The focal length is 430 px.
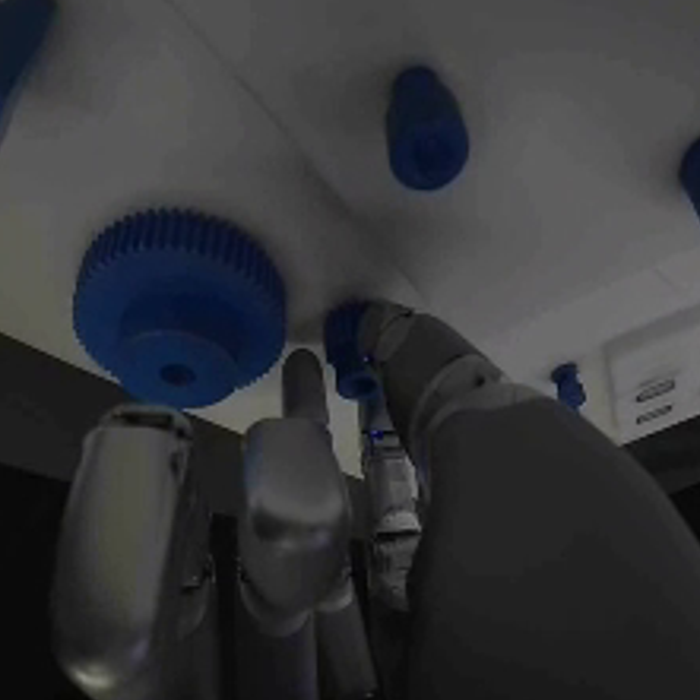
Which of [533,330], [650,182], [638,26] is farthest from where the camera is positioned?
[533,330]

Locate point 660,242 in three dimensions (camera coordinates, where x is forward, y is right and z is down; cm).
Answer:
(10.1, 8.7, -2.9)

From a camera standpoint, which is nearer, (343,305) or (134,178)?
(134,178)

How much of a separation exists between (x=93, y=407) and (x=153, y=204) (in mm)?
102

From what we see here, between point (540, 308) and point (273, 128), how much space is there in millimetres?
88

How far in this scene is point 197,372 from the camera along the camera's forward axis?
0.12 m

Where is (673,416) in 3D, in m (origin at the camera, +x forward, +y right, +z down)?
(0.230, 0.217, 0.029)

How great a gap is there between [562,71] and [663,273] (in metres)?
0.10

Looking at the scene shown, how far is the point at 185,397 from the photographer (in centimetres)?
12.9

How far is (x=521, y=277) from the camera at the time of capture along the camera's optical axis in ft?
0.37

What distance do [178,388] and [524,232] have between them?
0.10 m

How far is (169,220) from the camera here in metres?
0.10

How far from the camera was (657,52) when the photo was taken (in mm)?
61

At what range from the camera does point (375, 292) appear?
13.7cm

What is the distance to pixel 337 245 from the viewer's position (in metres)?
0.12

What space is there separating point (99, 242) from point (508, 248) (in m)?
0.10

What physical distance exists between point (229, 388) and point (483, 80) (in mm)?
95

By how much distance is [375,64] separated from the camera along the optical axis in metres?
0.07

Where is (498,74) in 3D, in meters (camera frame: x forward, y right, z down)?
(0.070, 0.024, -0.041)

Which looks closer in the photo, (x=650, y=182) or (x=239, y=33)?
(x=239, y=33)

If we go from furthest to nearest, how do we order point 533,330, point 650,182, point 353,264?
1. point 533,330
2. point 353,264
3. point 650,182

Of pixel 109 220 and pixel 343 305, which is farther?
pixel 343 305

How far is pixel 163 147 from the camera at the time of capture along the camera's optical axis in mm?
91
